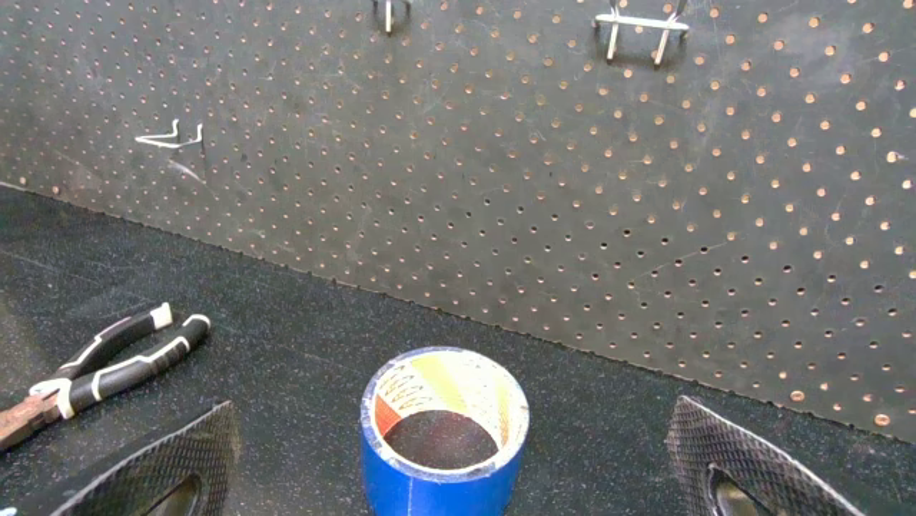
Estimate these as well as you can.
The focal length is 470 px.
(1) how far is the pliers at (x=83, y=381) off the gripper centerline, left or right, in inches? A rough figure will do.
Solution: 9 to the left
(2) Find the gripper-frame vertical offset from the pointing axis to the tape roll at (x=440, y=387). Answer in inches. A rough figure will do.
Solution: 5 down
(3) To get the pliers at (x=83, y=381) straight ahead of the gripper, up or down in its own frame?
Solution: down
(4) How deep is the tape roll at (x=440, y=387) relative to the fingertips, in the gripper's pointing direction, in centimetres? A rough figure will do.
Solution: 15
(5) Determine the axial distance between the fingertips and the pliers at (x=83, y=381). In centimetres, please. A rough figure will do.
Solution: 14
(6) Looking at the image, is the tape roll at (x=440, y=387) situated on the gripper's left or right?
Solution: left
